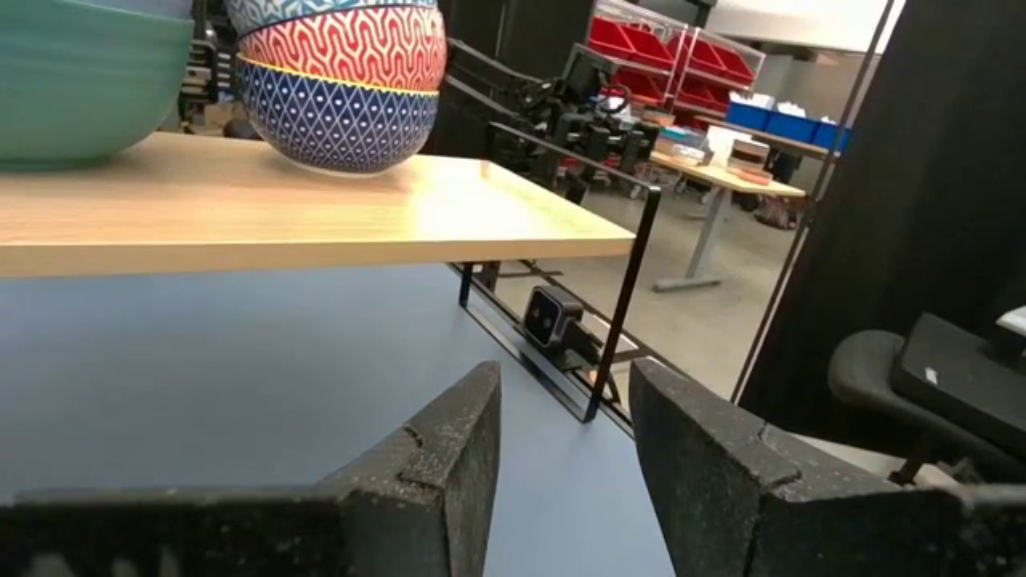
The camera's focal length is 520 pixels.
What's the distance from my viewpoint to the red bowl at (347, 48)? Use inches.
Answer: About 11.2 inches.
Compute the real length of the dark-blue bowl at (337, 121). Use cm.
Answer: Approximately 10.7 centimeters.
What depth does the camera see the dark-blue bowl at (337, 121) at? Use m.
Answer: It's about 0.304 meters away.
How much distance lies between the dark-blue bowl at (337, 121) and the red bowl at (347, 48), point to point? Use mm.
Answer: I get 40 millimeters.
